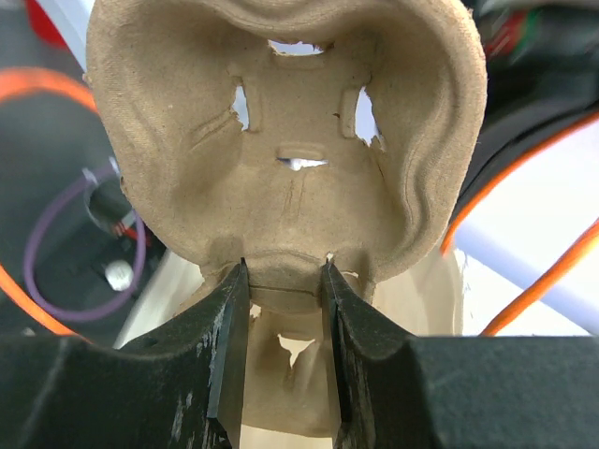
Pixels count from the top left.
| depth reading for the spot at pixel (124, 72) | 9.3 cm. |
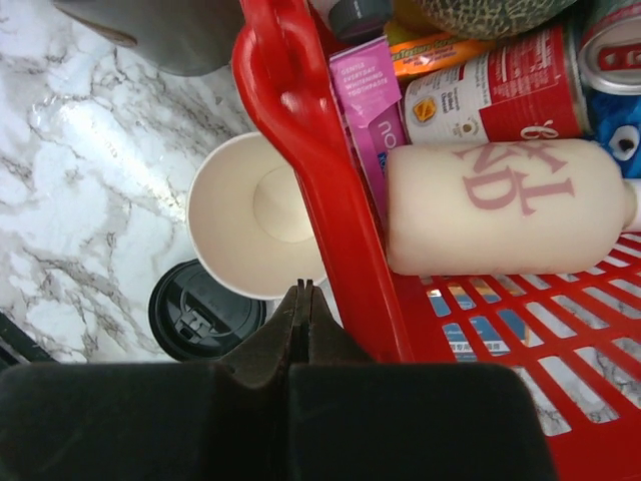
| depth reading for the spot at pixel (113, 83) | 32.0 cm. |
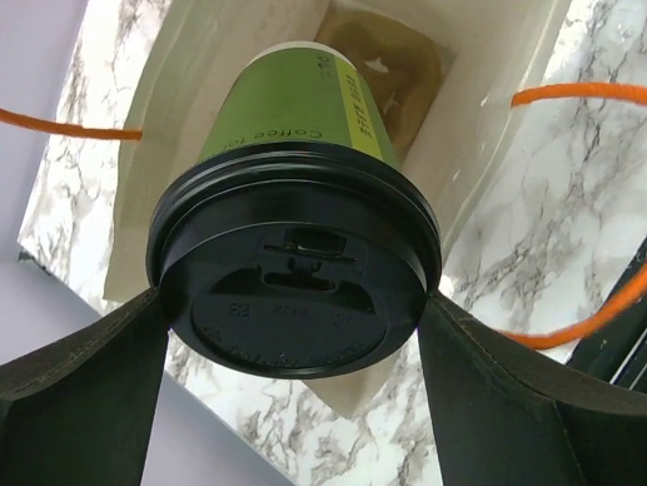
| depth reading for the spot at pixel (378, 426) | 48.7 cm. |
